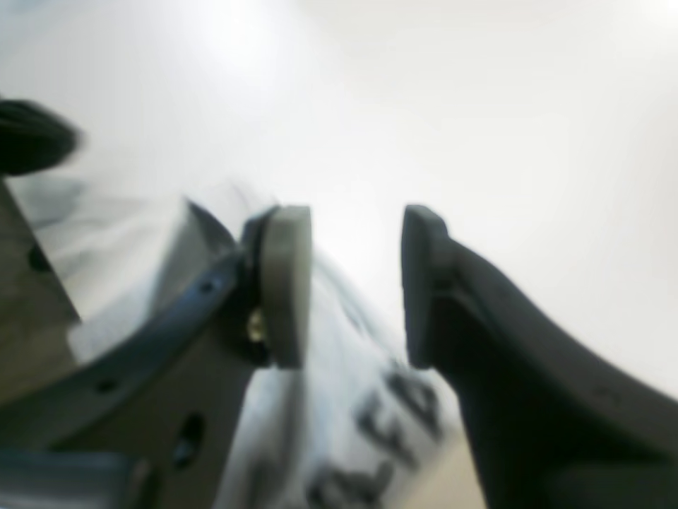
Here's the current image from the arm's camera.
* **the surface at (299, 151) distance from viewpoint:** 23.2 centimeters
* **the surface at (434, 22) observed depth:** 22.6 centimeters
* **camera depth of the surface at (413, 22):** 22.4 centimeters
* **camera depth of the surface at (330, 189):** 24.2 centimeters
